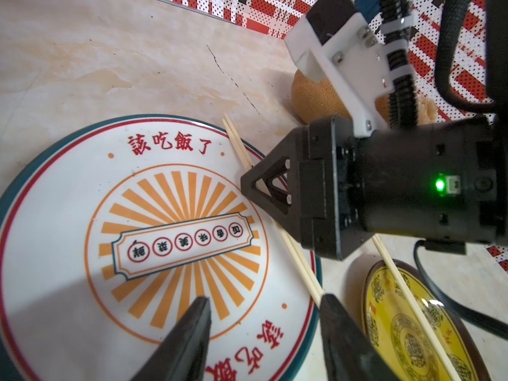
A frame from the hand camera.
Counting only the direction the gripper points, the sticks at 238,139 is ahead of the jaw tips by 15cm.
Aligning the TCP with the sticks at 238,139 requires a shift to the left.
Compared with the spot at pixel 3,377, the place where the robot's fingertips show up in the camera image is higher.
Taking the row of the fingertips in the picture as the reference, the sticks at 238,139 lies above it.
